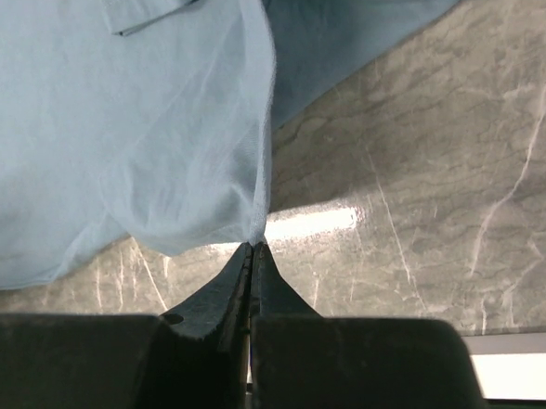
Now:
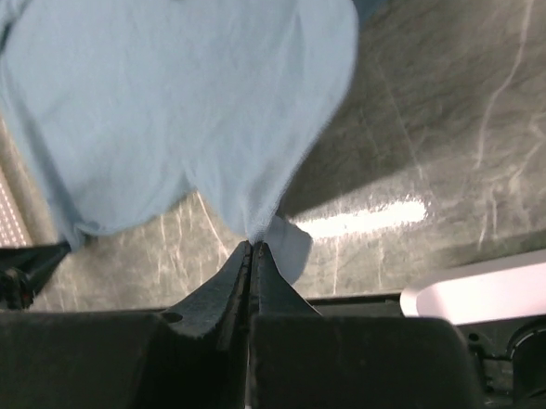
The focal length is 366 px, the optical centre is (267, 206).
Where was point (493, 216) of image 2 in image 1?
[482, 326]
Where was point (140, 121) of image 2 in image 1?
[74, 170]
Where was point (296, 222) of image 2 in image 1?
hidden
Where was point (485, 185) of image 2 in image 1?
[476, 295]
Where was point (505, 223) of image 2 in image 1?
[494, 335]
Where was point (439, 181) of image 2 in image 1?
[428, 285]
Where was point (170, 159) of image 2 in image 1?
[111, 218]
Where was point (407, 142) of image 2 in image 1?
[395, 240]
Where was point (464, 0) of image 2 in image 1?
[471, 104]
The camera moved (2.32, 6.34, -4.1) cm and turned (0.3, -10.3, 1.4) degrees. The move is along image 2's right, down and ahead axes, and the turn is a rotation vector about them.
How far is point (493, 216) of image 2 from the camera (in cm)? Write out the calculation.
Same point in image 1: (482, 326)
Lens distortion: small
With the camera's turn undone = (482, 326) rotated by (-0.3, 10.3, -1.4) degrees = (586, 338)
Shift in y = 338 - 216 = 122 px
Pixels from centre = 338 - 206 = 132 px
Depth = (focal length * move down - pixels from centre * move ahead) / shift = (366 * 6.34 - 132 * (-4.1)) / 122 = (2320.44 - (-541.2)) / 122 = 2861.64 / 122 = 23.5 cm
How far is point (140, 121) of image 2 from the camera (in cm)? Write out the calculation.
Same point in image 1: (74, 170)
Lens distortion: small
With the camera's turn undone = (74, 170) rotated by (-0.3, 10.3, -1.4) degrees = (151, 178)
Shift in y = 178 - 121 = 57 px
Pixels from centre = 178 - 206 = -28 px
Depth = (focal length * move down - pixels from centre * move ahead) / shift = (366 * 6.34 - (-28) * (-4.1)) / 57 = (2320.44 - 114.8) / 57 = 2205.64 / 57 = 38.7 cm
